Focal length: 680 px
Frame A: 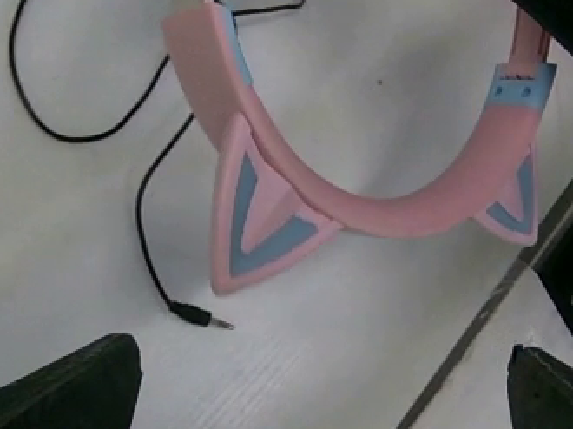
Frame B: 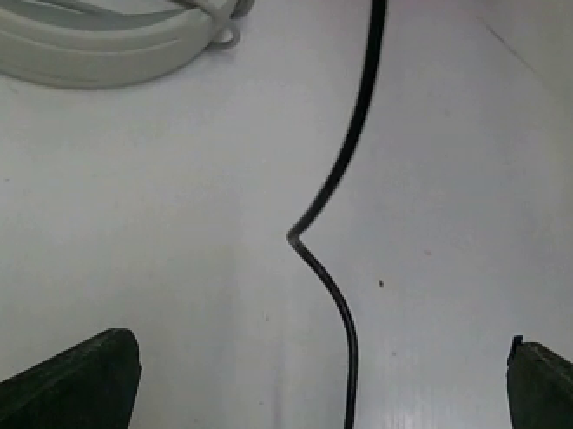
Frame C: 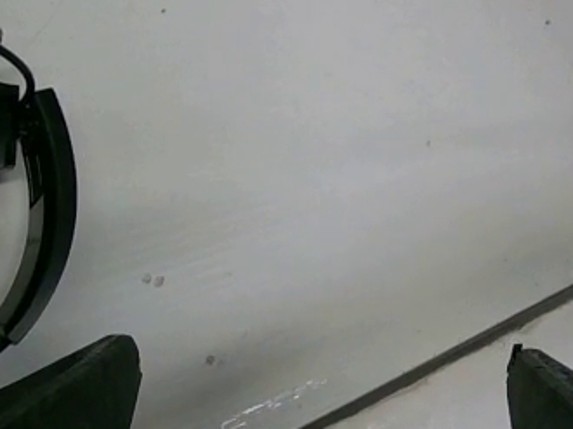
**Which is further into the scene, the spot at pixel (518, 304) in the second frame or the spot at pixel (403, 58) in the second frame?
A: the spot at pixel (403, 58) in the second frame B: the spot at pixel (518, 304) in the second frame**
A

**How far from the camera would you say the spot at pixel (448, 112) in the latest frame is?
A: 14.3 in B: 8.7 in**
A

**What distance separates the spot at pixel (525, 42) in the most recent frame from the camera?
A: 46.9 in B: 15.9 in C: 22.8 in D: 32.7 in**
B

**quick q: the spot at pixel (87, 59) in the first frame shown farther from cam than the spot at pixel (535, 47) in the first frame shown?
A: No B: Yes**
B

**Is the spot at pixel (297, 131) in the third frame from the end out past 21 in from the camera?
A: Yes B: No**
B

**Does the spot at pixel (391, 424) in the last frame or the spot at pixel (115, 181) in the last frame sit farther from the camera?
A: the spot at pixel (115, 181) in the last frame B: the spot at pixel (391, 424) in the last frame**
B

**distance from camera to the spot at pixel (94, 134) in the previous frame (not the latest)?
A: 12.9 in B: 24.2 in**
A

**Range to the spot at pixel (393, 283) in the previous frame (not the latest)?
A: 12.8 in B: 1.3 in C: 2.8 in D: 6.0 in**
A

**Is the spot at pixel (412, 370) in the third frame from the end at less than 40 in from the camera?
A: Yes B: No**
A

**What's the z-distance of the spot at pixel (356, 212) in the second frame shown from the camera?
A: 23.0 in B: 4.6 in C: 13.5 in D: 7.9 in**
C

